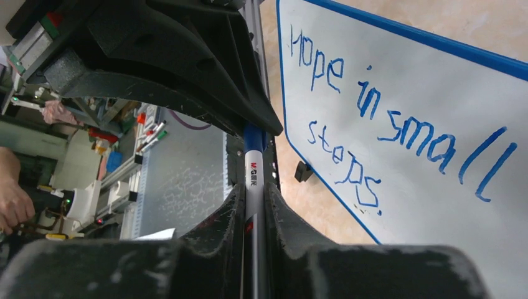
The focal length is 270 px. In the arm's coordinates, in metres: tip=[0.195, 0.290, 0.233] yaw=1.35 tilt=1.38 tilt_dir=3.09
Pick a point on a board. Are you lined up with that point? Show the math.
Board: at (406, 102)
Going straight down, the gripper lands at: (375, 230)
Gap right in the picture ≈ 0.073 m
Gap up in the picture ≈ 0.062 m
Picture right, in the arm's axes = (cos(yaw), sin(yaw)) = (cos(1.35), sin(1.35)) = (0.219, 0.976)
Picture up, in the arm's axes = (-sin(yaw), cos(yaw)) = (-0.976, 0.219)
Move = gap right * picture right + gap up * picture up = 0.073 * (0.219, 0.976) + 0.062 * (-0.976, 0.219) = (-0.045, 0.085) m
Goal = tip + move = (0.195, 0.290) + (-0.045, 0.085) = (0.150, 0.375) m
Distance to move = sqrt((-0.045)^2 + 0.085^2) = 0.096 m
Lined up (within 0.02 m)? 0.096 >= 0.02, so no
